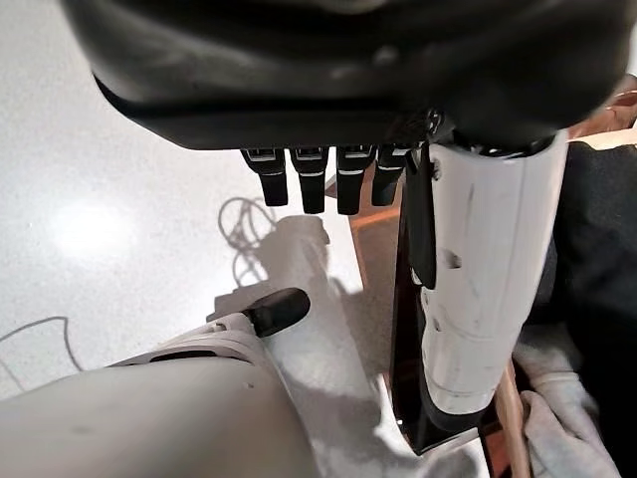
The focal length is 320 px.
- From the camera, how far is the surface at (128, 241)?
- about 21.1 in
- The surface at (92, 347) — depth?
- about 19.8 in
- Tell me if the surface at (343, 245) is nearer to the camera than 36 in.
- yep
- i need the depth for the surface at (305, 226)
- about 23.1 in
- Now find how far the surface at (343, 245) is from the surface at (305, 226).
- about 3.1 in
